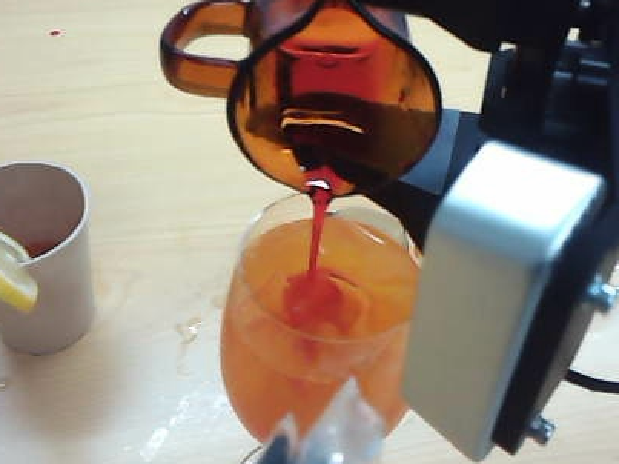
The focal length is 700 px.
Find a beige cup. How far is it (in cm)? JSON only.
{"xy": [36, 200], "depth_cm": 39.8}
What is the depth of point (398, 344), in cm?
22.2
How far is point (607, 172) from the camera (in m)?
0.150
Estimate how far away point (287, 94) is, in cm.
20.1
